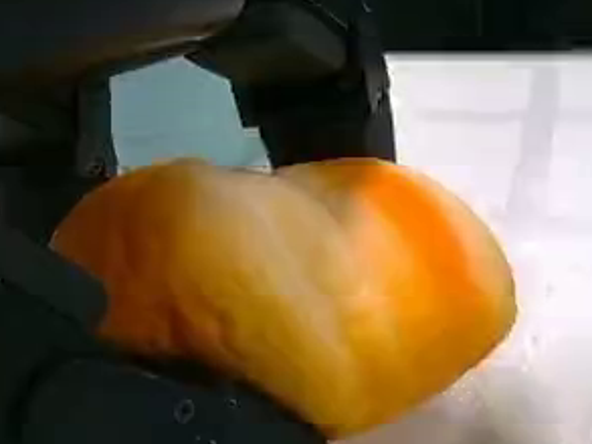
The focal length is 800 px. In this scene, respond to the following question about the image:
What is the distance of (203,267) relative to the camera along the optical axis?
112 mm

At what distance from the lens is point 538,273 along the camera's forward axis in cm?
23.3

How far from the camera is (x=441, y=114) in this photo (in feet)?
1.148

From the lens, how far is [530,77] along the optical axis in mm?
379

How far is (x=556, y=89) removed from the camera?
1.180 feet

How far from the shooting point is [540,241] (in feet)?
0.816

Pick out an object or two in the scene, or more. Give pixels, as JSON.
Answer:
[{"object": "bread", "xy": [287, 279]}]

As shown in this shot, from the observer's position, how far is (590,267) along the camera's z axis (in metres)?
0.233
